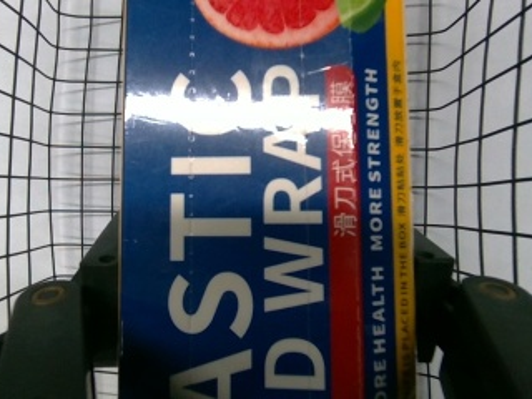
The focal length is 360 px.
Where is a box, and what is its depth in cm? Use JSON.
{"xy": [268, 290], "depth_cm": 5.5}
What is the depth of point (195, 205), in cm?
5.6
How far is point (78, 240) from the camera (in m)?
0.15
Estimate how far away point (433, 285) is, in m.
0.07
